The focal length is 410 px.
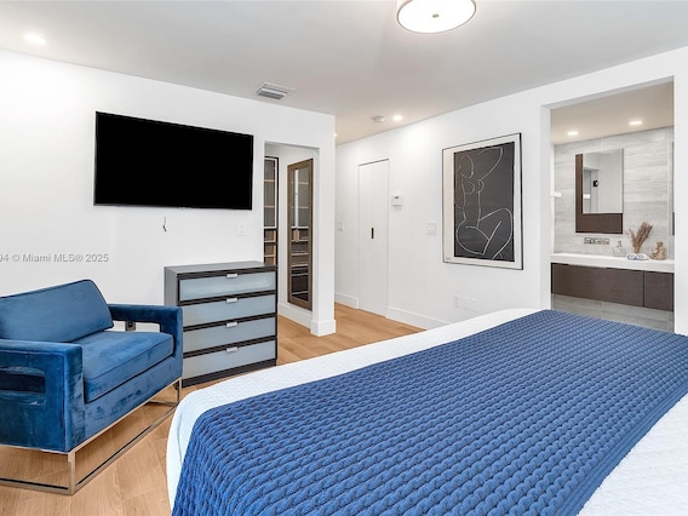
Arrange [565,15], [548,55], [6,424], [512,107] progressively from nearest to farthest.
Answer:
[6,424] → [565,15] → [548,55] → [512,107]

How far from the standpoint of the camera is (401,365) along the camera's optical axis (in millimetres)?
1440

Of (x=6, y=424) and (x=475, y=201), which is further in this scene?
(x=475, y=201)

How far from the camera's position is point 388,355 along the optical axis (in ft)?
5.17

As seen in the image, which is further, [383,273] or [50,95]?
[383,273]

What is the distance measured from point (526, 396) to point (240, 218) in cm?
314

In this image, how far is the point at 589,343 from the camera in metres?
1.72

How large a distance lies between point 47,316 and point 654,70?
4210mm

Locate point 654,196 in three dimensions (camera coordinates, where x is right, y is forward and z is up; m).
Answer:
(3.40, 4.48, 0.67)

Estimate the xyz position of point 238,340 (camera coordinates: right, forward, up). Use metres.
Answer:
(-0.85, 3.27, -0.67)

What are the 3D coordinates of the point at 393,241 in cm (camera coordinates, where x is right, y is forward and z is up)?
(63, 521, 21)

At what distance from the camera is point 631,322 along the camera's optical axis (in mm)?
4364

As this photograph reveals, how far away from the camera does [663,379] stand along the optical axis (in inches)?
52.7

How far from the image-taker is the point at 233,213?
3790mm

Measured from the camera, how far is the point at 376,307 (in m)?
5.55

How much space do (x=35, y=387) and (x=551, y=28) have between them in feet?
11.3

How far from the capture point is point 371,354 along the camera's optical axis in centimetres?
158

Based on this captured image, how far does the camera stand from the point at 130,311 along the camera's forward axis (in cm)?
266

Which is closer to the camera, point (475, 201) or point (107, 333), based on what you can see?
point (107, 333)

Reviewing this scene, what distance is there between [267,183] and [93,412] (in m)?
3.96

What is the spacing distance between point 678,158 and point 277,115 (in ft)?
10.8

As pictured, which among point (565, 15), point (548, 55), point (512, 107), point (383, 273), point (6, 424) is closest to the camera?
point (6, 424)

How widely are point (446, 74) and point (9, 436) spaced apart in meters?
3.56
